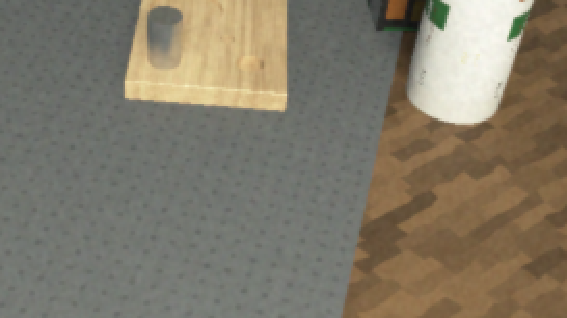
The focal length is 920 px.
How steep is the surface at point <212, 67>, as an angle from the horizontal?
approx. 0°
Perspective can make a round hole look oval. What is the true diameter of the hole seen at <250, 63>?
approx. 16 mm
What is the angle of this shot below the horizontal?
approx. 40°
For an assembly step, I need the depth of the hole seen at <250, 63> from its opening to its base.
approx. 5 mm
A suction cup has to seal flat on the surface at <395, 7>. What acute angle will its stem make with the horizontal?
approx. 0°
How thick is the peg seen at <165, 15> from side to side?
approx. 19 mm
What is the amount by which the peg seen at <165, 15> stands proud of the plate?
approx. 29 mm
